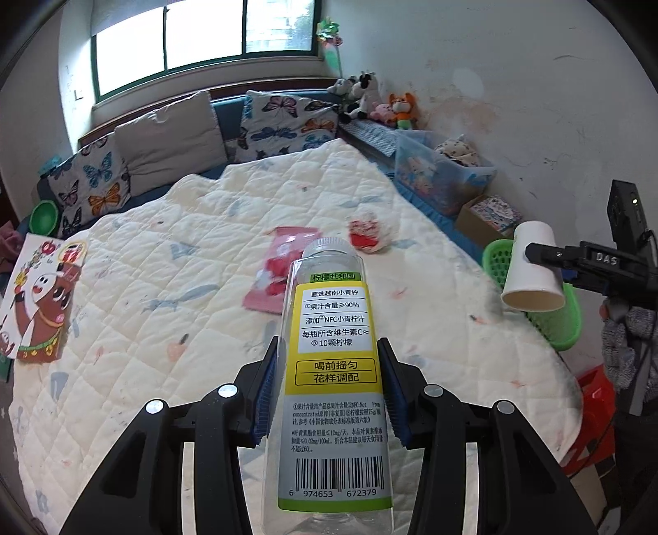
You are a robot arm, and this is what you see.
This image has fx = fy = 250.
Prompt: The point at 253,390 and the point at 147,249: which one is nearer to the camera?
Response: the point at 253,390

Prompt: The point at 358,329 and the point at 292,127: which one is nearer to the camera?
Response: the point at 358,329

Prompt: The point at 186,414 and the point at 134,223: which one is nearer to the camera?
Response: the point at 186,414

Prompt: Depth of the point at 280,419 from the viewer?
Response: 3.1in

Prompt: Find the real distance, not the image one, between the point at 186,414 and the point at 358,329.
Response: 2.9in

